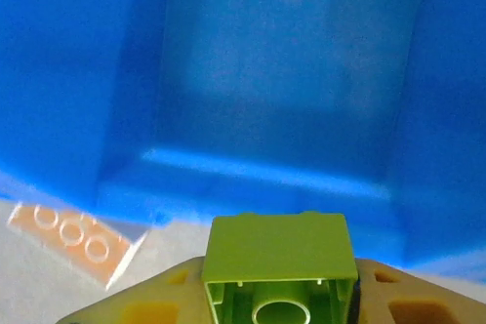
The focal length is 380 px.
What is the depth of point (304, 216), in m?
0.087
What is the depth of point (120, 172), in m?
0.165
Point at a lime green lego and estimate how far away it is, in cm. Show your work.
Pixel: (280, 272)
Edge pixels: (207, 291), (351, 291)
Apparent span = 351 − 207 = 144 px
Real span ≈ 2.8 cm
Depth = focal length × real span ÷ apparent span = 380 × 2.8 ÷ 144 = 7.4 cm
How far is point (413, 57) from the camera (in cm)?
18.7
